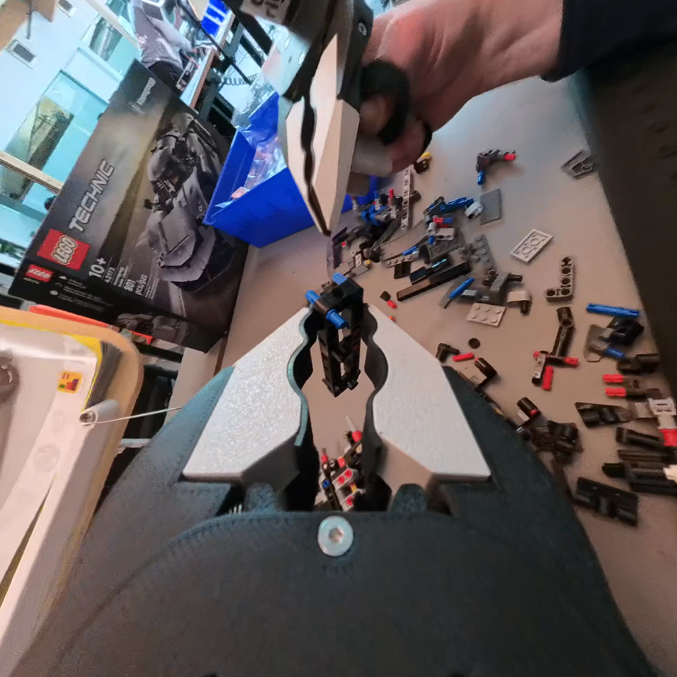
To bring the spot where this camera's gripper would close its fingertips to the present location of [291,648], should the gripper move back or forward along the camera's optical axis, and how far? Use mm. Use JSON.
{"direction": "back", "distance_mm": 114}

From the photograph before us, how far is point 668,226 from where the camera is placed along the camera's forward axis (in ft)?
0.525

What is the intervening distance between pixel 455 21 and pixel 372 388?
269mm

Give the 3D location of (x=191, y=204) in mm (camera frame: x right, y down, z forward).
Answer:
(-254, -232, 491)

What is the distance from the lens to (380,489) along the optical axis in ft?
0.675

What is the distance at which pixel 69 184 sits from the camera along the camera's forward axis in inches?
14.48

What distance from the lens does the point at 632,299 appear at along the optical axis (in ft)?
0.574

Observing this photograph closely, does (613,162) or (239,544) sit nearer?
(239,544)

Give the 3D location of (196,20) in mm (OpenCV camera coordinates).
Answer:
(-1052, -2357, 2106)

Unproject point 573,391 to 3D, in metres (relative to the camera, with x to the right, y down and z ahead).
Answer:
(0.148, 0.034, 0.179)

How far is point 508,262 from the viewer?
0.231 metres

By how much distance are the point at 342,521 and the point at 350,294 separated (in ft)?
0.296

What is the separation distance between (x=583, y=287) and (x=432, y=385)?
0.597 ft

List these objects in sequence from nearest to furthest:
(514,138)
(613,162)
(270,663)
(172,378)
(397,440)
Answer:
(270,663) → (397,440) → (613,162) → (514,138) → (172,378)

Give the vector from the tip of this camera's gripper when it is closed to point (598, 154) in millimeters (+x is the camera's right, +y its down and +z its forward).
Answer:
(186, -116, 51)

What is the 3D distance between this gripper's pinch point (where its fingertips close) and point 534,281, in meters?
0.163

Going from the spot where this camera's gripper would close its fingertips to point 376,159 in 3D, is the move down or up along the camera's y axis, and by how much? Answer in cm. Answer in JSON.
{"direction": "up", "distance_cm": 9.9}

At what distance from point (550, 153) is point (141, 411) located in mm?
1361

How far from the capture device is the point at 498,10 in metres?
0.181

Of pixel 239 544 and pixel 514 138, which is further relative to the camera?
pixel 514 138

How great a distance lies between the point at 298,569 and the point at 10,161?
25.087 ft

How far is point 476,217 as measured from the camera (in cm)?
26.3

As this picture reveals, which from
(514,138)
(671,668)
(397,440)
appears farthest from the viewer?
(514,138)

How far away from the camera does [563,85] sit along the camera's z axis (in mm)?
250

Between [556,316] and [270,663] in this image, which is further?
[556,316]

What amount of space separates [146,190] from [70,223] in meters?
0.119

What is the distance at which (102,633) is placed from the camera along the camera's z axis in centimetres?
3.9
